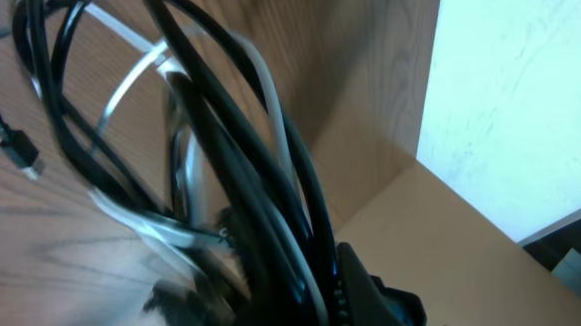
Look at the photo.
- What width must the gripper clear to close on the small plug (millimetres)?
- 18 millimetres
